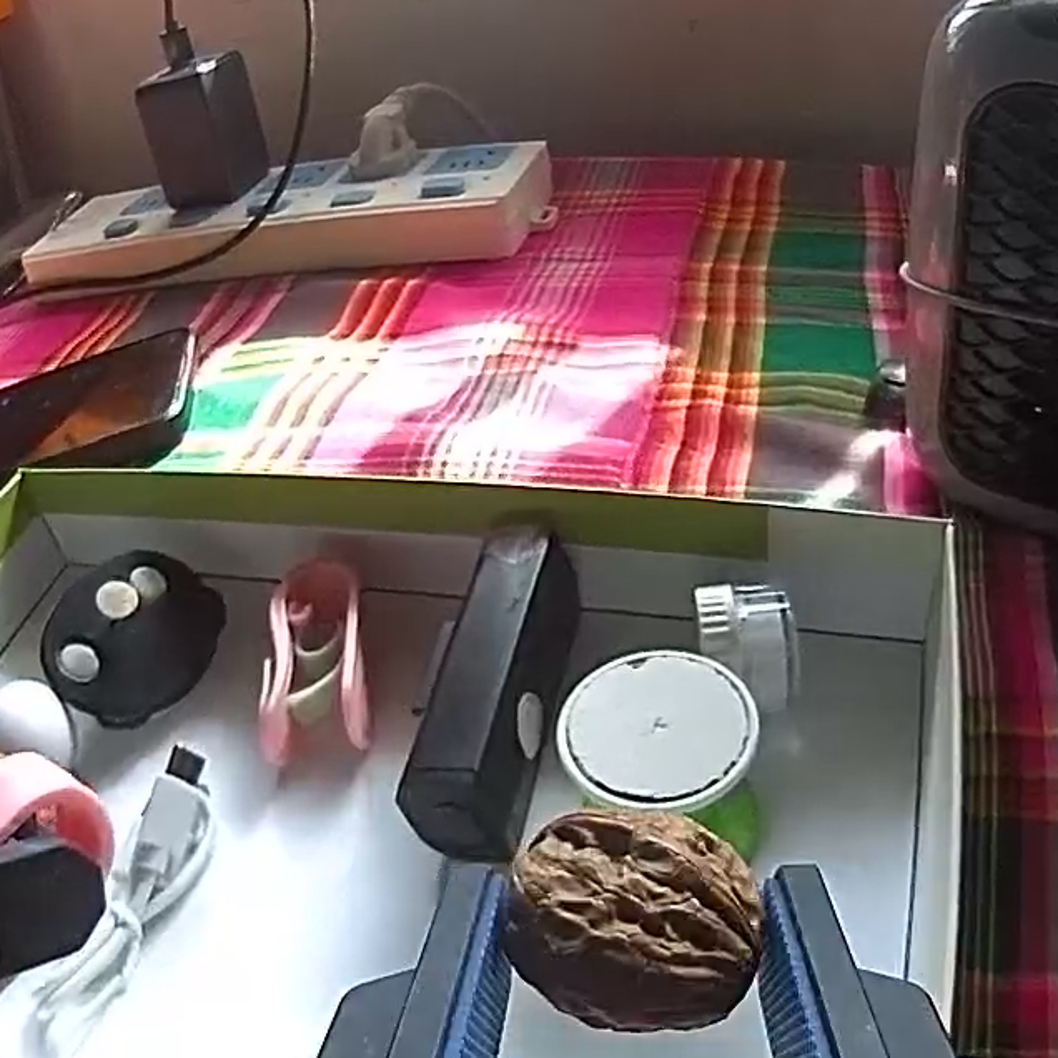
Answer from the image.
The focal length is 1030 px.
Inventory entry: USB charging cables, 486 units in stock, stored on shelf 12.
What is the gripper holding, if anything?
The gripper is holding a walnut between its jaws.
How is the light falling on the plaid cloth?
Bright light falls on part of the cloth, leaving a washed-out patch in the middle.
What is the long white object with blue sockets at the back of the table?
It is a power strip.
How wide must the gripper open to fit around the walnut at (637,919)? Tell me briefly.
Width-wise, the walnut at (637,919) comes in at 1.1 inches.
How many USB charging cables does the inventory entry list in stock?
The entry lists 486 units in stock.
